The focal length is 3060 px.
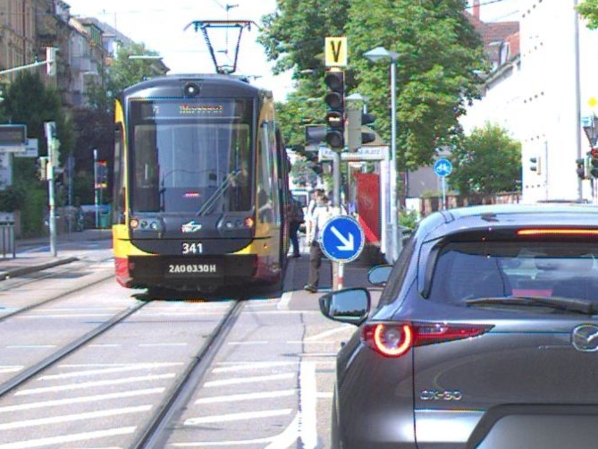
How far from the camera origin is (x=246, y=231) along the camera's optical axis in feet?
154

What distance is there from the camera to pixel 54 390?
24.6m

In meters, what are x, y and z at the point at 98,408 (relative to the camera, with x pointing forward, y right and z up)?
(22.13, -1.44, -1.31)

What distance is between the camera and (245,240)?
46.8m

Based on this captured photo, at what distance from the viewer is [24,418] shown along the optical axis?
70.5ft

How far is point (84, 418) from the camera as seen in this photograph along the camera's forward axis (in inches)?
842

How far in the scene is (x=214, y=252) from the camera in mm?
48119

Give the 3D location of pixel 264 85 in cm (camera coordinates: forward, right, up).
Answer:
(4759, -54, 214)

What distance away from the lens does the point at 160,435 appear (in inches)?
773

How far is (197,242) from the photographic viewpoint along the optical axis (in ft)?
154

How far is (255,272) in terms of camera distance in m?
47.9
